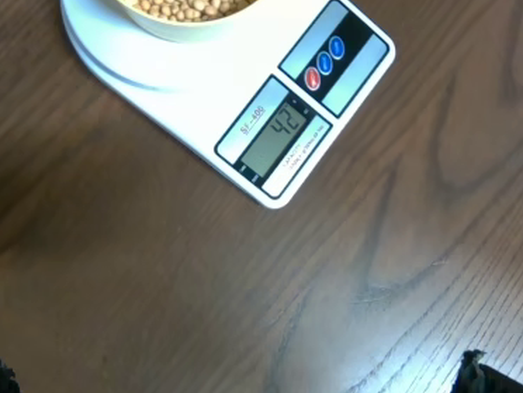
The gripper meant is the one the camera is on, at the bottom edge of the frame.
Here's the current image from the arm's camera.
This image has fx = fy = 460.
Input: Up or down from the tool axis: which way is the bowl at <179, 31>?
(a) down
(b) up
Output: (b) up
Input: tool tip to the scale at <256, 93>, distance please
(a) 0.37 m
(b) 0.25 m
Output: (b) 0.25 m
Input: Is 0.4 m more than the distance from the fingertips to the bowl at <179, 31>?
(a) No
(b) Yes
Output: (b) Yes
